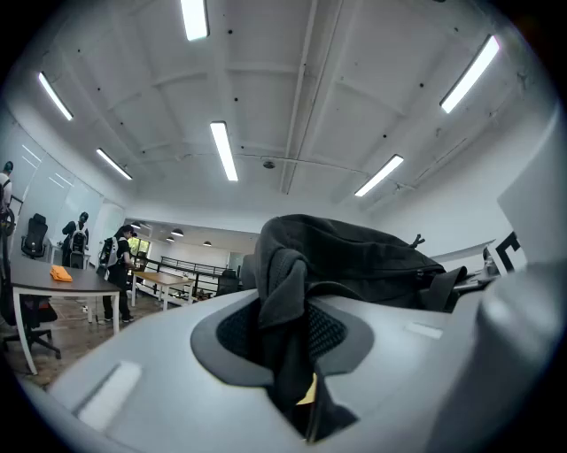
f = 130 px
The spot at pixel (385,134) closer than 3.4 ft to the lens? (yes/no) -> no
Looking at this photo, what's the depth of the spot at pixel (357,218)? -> 12.9 ft
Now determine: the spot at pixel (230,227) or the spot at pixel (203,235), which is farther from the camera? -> the spot at pixel (203,235)
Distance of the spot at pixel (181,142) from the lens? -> 7.9 ft
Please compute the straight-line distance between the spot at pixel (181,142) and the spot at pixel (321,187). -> 12.4 ft
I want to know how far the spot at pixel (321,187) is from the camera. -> 11.8 ft
